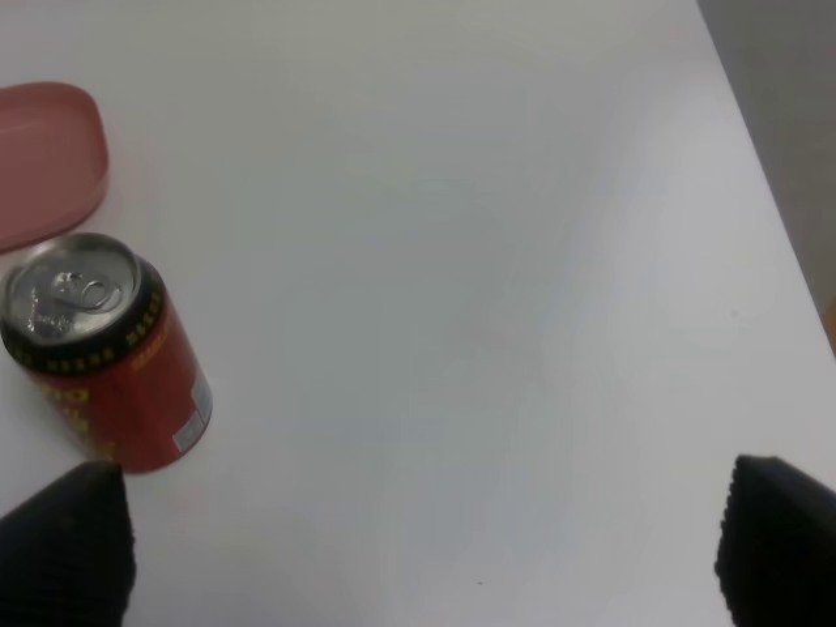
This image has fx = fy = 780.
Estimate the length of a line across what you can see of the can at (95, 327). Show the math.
Physical size: about 12.2 cm
Edges: (30, 249), (194, 445)
Size in pixels = sqrt((194 - 30)^2 + (445 - 249)^2) = 256 px
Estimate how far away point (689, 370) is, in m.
0.423
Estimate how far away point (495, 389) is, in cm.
41.7
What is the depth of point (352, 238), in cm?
48.3
